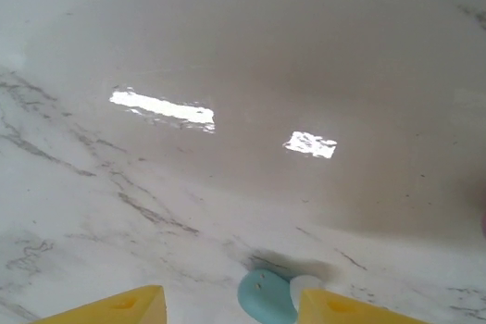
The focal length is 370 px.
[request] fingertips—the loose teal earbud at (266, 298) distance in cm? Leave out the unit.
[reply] 2.5
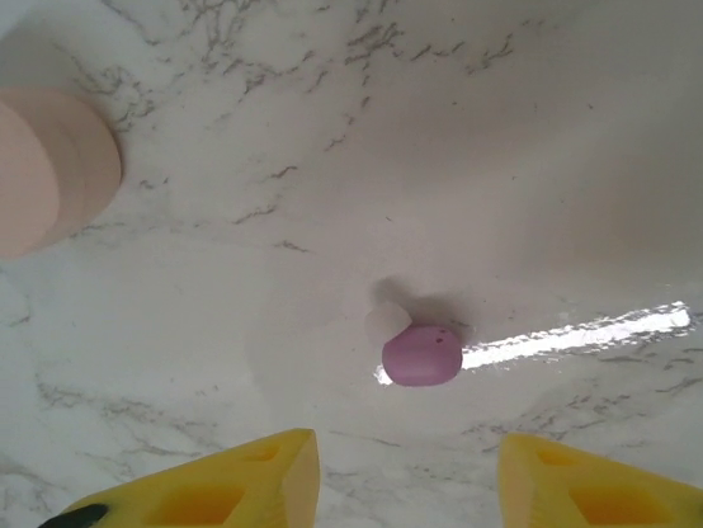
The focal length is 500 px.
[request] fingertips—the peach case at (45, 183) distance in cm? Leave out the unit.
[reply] 11.5
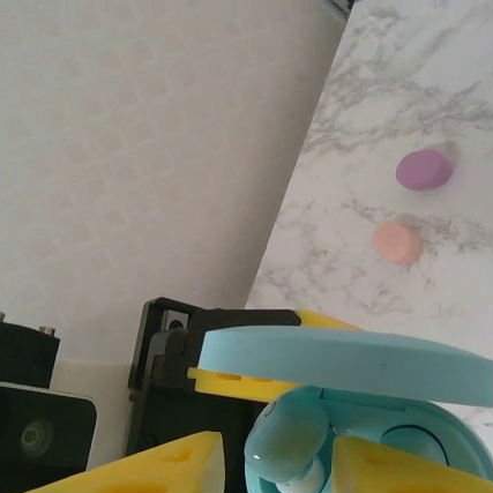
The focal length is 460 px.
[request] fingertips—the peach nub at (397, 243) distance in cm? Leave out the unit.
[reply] 43.1
